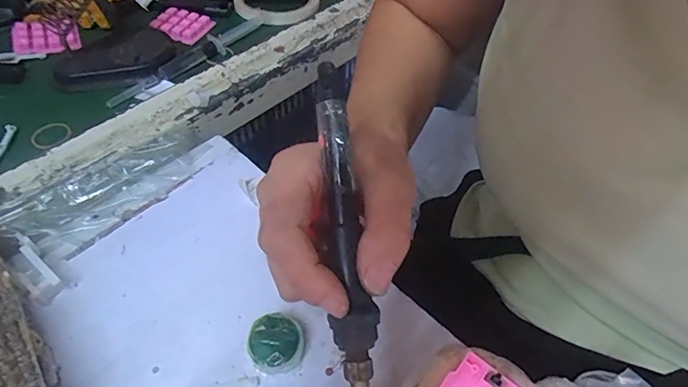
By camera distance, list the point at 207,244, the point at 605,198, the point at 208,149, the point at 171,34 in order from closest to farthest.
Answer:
the point at 605,198 < the point at 207,244 < the point at 208,149 < the point at 171,34

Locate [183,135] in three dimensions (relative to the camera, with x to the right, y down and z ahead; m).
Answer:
(-0.134, -0.049, 0.385)

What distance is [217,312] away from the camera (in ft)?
1.008

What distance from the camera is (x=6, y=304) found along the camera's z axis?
0.268m

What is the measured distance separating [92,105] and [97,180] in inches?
3.84

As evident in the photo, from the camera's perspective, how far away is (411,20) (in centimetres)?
37.6

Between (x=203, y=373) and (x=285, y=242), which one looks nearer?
(x=285, y=242)

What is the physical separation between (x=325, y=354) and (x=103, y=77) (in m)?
0.332

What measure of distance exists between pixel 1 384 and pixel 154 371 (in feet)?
0.244

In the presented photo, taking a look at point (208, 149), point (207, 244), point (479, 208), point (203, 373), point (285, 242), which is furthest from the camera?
point (479, 208)

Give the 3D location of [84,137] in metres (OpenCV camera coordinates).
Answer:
(-0.212, -0.046, 0.375)

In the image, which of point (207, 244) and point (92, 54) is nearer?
point (207, 244)

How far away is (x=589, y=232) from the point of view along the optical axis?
0.236 meters

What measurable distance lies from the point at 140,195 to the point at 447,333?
24.6 centimetres

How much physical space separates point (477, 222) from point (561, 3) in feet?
0.756

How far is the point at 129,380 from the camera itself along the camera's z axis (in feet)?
0.919

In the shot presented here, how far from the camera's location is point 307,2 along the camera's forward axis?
1.730 feet

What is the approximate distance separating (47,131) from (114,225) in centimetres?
12.3

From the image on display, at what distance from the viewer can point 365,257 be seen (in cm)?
20.1

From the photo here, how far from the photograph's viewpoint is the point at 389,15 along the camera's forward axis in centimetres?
38.7

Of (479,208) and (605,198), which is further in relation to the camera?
(479,208)

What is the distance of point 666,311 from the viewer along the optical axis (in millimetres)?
229

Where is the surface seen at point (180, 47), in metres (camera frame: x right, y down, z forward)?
(-0.167, -0.150, 0.465)
